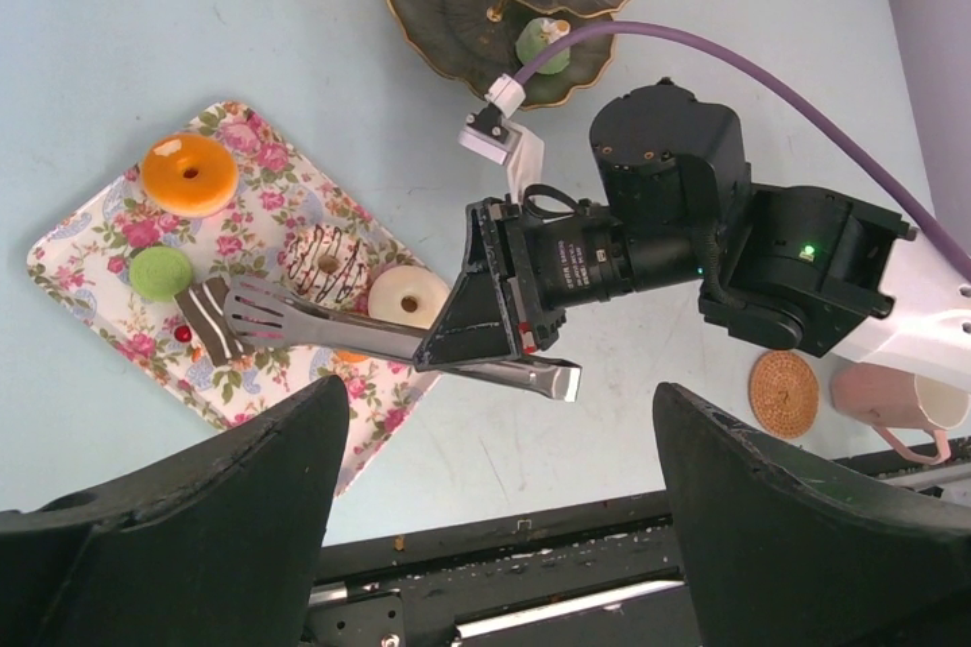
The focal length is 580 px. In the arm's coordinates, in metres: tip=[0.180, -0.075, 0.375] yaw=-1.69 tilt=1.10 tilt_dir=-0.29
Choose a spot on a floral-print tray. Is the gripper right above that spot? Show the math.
Floral-print tray: pixel (291, 198)
Where the gripper would land: (361, 423)
Error right in the picture ≈ -0.068 m
Error up in the picture ≈ 0.192 m
Picture right, in the arm's axes = (cos(yaw), sin(yaw)) = (cos(-1.69), sin(-1.69)) = (-0.119, -0.993)
Picture up, in the arm's axes = (-sin(yaw), cos(yaw)) = (0.993, -0.119)
Move = error right × picture right + error up × picture up = -0.068 × (-0.119, -0.993) + 0.192 × (0.993, -0.119) = (0.199, 0.045) m
Target = tip + move = (0.180, -0.075) + (0.199, 0.045) = (0.379, -0.030) m
Distance to move = √(0.199² + 0.045²) = 0.204 m
Lined up (within 0.02 m)? 0.204 ≥ 0.02, so no
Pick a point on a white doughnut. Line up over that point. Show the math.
White doughnut: pixel (406, 293)
Where the gripper would land: (361, 423)
Error right in the picture ≈ 0.030 m
Error up in the picture ≈ 0.109 m
Picture right, in the arm's axes = (cos(yaw), sin(yaw)) = (cos(-1.69), sin(-1.69)) = (-0.119, -0.993)
Picture up, in the arm's axes = (-sin(yaw), cos(yaw)) = (0.993, -0.119)
Move = error right × picture right + error up × picture up = 0.030 × (-0.119, -0.993) + 0.109 × (0.993, -0.119) = (0.105, -0.043) m
Target = tip + move = (0.180, -0.075) + (0.105, -0.043) = (0.285, -0.118) m
Distance to move = √(0.105² + (-0.043)²) = 0.113 m
Already lined up (within 0.02 m)? 0.113 ≥ 0.02, so no
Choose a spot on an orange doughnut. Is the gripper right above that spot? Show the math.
Orange doughnut: pixel (188, 171)
Where the gripper would land: (361, 423)
Error right in the picture ≈ -0.145 m
Error up in the picture ≈ 0.194 m
Picture right, in the arm's axes = (cos(yaw), sin(yaw)) = (cos(-1.69), sin(-1.69)) = (-0.119, -0.993)
Picture up, in the arm's axes = (-sin(yaw), cos(yaw)) = (0.993, -0.119)
Move = error right × picture right + error up × picture up = -0.145 × (-0.119, -0.993) + 0.194 × (0.993, -0.119) = (0.210, 0.121) m
Target = tip + move = (0.180, -0.075) + (0.210, 0.121) = (0.390, 0.046) m
Distance to move = √(0.210² + 0.121²) = 0.242 m
Lined up (within 0.02 m)? 0.242 ≥ 0.02, so no
